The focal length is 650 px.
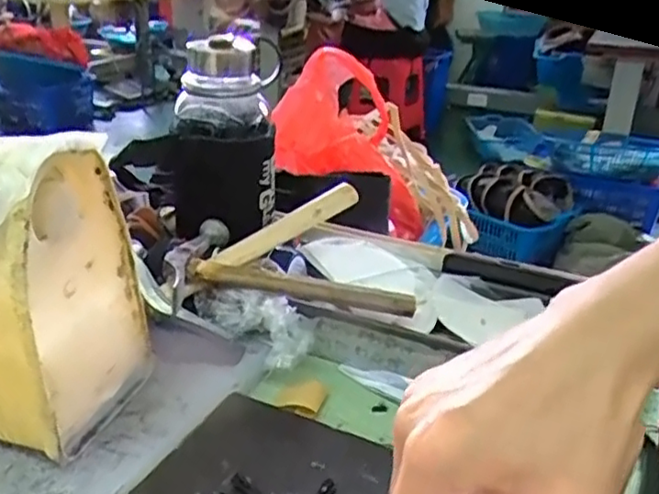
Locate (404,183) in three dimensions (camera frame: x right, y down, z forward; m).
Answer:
(0.122, -0.104, 1.057)

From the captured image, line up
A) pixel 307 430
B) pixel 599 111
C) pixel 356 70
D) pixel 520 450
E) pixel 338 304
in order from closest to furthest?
pixel 520 450
pixel 307 430
pixel 338 304
pixel 356 70
pixel 599 111

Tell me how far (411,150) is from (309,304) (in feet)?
1.74

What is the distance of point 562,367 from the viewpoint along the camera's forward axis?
0.702 ft

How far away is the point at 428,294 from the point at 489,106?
74.02 inches

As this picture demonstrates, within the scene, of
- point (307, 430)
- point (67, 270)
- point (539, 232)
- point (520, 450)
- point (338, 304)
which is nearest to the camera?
point (520, 450)

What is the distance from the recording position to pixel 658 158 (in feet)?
6.75

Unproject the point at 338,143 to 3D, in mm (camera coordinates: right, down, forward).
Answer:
(14, -163, 1026)

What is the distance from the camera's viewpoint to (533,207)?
1969 mm

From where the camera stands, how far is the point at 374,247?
666mm

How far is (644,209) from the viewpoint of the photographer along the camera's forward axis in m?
2.22

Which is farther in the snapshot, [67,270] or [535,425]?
[67,270]

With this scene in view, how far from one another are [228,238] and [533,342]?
44.5 cm

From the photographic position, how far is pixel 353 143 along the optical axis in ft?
3.29

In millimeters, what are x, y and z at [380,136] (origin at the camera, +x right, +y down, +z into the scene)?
(84, -182, 1067)

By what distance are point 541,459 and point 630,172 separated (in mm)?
2046

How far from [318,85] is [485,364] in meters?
0.94

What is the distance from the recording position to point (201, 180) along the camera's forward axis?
1.992ft

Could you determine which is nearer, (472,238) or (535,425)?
(535,425)

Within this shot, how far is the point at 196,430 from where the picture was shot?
473mm

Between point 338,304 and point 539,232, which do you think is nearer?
point 338,304

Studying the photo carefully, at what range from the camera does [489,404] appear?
210mm

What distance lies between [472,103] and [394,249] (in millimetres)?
1868
